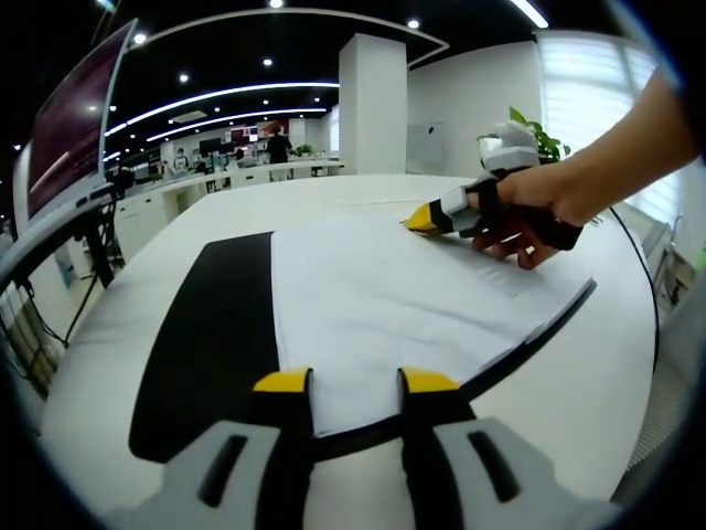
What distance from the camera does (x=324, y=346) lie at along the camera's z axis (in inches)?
5.52

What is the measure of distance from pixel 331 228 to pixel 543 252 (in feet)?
0.913

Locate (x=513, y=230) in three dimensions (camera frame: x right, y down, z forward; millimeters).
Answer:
(173, -37, 210)

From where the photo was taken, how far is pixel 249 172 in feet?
6.402

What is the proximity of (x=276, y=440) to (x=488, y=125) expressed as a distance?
3.158 metres

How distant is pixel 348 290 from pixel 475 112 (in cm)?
320.7

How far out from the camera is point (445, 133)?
2776mm

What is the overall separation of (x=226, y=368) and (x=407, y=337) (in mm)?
119

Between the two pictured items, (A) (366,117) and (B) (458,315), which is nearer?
(B) (458,315)

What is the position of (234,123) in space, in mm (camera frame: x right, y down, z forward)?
(-3492, -4066, 5108)

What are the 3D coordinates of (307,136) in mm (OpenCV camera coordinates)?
(-1456, -3845, 6125)

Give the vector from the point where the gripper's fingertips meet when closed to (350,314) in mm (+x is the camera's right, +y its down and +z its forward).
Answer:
(-7, -22, 51)

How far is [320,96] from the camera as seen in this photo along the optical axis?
522.7cm

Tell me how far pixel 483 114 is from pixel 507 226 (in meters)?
2.989

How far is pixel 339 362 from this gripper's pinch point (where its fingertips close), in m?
0.018

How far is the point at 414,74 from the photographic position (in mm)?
2970

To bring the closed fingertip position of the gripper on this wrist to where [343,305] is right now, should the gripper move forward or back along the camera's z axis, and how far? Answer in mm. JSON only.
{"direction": "forward", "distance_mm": 62}

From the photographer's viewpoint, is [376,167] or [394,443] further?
[376,167]

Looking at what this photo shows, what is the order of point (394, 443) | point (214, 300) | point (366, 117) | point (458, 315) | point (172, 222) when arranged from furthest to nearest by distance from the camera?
point (366, 117)
point (172, 222)
point (214, 300)
point (458, 315)
point (394, 443)

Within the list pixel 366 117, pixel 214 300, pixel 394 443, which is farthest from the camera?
pixel 366 117

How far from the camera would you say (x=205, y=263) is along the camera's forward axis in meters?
0.249

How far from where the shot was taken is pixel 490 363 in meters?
0.116

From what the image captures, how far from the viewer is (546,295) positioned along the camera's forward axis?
6.47 inches

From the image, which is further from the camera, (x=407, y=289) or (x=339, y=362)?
(x=407, y=289)

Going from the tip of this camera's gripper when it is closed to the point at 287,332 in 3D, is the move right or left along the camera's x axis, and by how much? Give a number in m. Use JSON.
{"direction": "left", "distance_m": 0.051}

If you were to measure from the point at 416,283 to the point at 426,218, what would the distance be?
0.097 meters

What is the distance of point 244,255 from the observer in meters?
0.265
